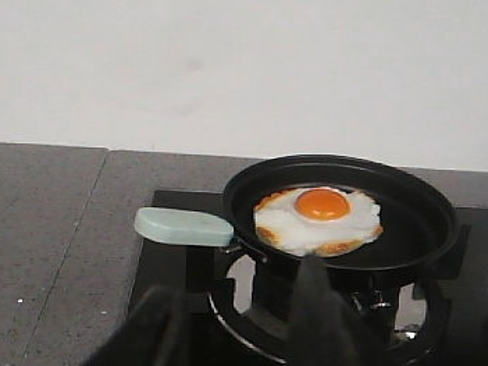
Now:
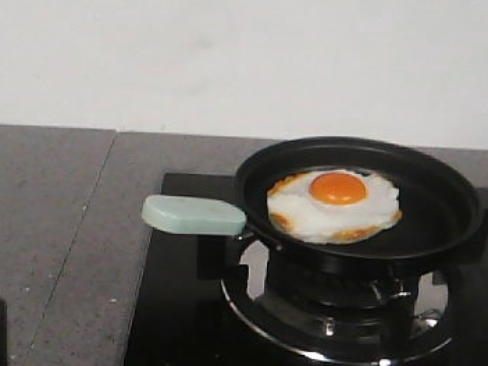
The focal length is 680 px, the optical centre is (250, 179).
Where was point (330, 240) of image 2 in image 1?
[314, 253]
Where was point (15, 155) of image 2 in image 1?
[9, 172]
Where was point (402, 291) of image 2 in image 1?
[381, 302]
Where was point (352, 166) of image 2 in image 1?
[336, 183]
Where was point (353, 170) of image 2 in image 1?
[337, 187]
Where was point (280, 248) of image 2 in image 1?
[265, 260]
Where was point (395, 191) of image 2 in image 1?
[376, 207]
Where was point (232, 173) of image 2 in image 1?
[220, 190]
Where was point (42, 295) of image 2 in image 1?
[34, 307]
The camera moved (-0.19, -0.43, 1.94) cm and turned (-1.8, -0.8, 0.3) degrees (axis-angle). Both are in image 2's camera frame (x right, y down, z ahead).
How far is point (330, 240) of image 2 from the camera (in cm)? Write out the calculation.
Same point in image 1: (314, 253)
Lens distortion: small
Corrected for the turn = (314, 253) rotated by (1.8, 0.8, -0.3) degrees = (324, 231)
Parallax in y = 231 − 240 = -9 px, too small to triangulate
Estimated depth ≈ 44.0 cm
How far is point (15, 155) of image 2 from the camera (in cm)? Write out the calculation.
Same point in image 1: (9, 172)
Lens distortion: small
Corrected for the turn = (9, 172) rotated by (1.8, 0.8, -0.3) degrees = (19, 152)
Parallax in x = 19 − 15 = 4 px, too small to triangulate
Estimated depth ≈ 68.3 cm
